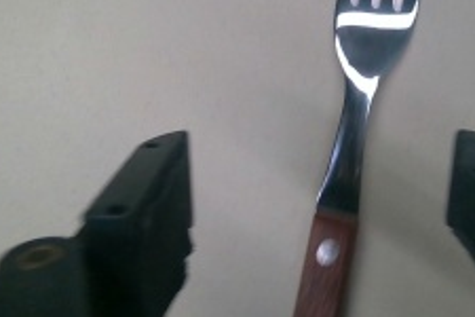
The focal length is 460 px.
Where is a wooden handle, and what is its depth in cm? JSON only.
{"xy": [328, 288], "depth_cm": 14.2}
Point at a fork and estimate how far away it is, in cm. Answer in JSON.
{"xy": [374, 13], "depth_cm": 14.5}
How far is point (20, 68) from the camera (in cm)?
17.4
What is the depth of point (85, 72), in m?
0.168
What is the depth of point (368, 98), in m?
0.144
